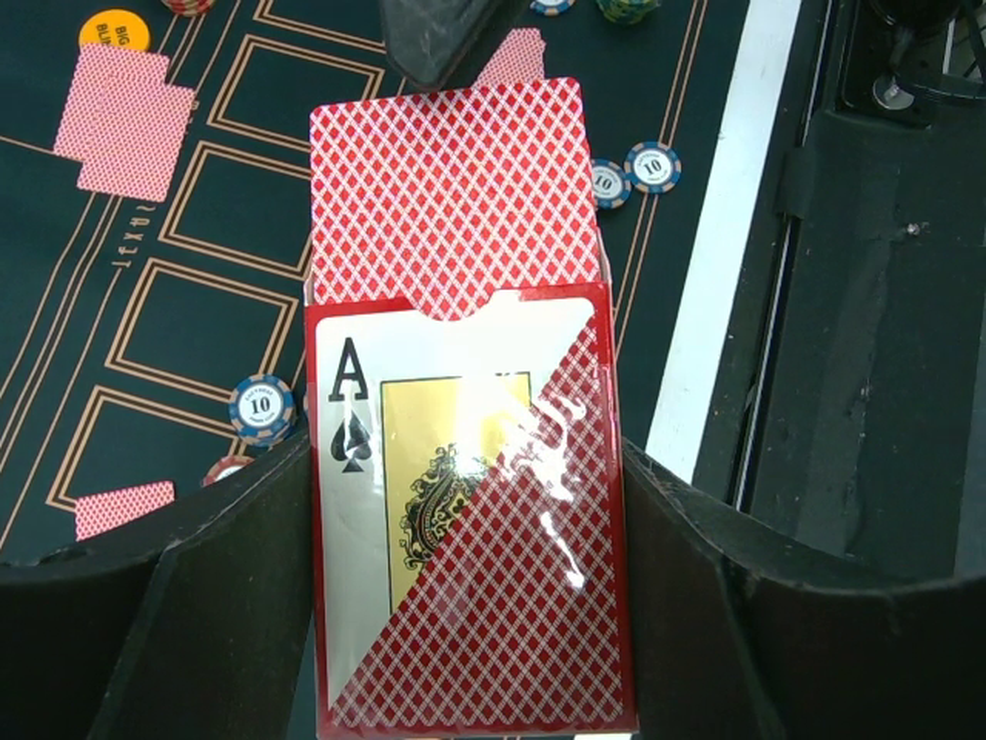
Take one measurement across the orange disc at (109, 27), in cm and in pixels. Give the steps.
Physical span ~ 4.9 cm
Opposite edges: (83, 25), (149, 32)
Span in pixels = sqrt((149 - 83)**2 + (32 - 25)**2) = 66 px
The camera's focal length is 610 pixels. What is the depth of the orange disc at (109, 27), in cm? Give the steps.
Depth = focal length * physical span / span in pixels = 610 * 4.9 / 66 = 45.3 cm
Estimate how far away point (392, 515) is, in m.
0.108
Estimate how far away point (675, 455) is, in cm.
39.2
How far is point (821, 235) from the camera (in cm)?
42.3
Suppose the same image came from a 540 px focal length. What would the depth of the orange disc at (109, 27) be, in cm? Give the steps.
Depth = focal length * physical span / span in pixels = 540 * 4.9 / 66 = 40.1 cm
